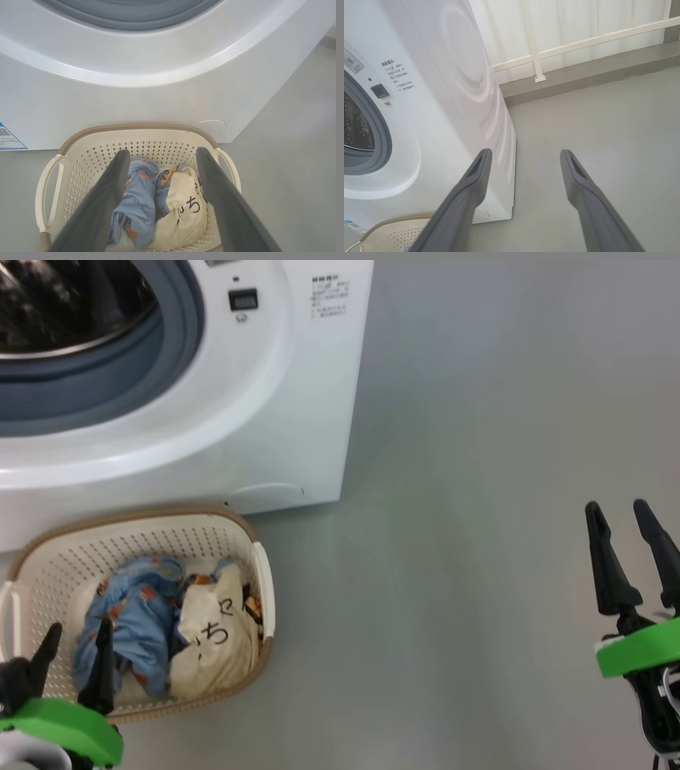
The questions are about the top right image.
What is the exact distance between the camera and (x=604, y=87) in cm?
100.9

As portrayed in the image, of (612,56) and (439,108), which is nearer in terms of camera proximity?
(439,108)

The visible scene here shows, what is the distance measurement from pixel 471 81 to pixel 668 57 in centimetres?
112.9

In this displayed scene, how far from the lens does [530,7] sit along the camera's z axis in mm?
1030

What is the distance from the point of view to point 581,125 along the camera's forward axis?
796 mm

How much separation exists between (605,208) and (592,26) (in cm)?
125.2

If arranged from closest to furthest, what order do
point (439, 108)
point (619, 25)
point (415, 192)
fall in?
point (439, 108) < point (415, 192) < point (619, 25)

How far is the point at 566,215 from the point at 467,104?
1.365ft

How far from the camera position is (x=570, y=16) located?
1.04 metres

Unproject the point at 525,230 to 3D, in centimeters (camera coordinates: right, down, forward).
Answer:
(3.7, 31.1, 48.9)

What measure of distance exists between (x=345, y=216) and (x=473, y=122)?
21.66 inches

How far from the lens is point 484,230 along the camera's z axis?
526 mm

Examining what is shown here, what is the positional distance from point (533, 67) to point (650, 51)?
740 millimetres

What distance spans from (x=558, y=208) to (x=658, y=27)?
47.24 inches

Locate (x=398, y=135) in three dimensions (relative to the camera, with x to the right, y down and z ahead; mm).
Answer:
(-233, 21, 362)

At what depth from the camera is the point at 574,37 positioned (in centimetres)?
109.2

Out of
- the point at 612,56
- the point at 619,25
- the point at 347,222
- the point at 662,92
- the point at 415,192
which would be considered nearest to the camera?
the point at 415,192

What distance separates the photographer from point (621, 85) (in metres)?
0.98

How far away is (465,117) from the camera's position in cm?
37.3

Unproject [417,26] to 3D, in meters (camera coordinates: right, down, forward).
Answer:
(-0.147, -0.153, 0.282)

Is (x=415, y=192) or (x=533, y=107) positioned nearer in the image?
(x=415, y=192)

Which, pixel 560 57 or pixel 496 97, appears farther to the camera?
pixel 560 57

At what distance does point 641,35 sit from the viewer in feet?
3.67
